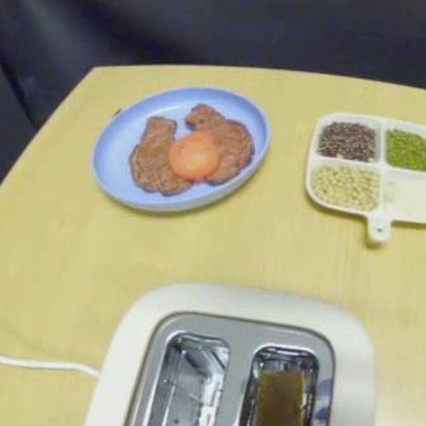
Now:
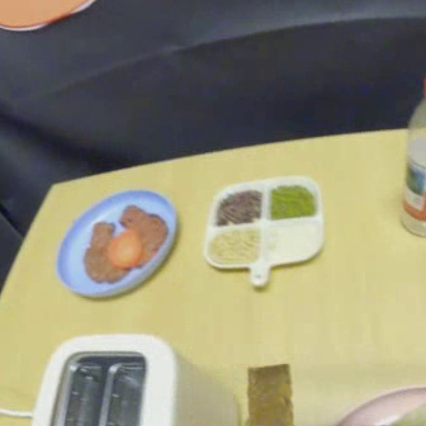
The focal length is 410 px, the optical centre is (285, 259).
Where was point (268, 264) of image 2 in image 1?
[388, 217]
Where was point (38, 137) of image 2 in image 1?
[93, 13]
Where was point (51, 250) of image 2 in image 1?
[84, 139]
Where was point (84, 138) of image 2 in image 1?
[150, 22]
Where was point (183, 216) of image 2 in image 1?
[274, 132]
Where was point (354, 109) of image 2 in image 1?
out of view
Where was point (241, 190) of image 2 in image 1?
[351, 122]
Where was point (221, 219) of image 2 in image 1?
[326, 148]
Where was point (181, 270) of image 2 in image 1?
[268, 199]
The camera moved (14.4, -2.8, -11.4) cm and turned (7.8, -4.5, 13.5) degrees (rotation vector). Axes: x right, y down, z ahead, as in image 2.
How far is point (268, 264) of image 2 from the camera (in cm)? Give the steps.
Match in image 1: (388, 217)
Lens distortion: too large to triangulate
Estimated depth ≈ 49.9 cm
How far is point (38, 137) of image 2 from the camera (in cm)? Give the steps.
Match in image 1: (93, 13)
Lens distortion: too large to triangulate
Estimated depth ≈ 70.4 cm
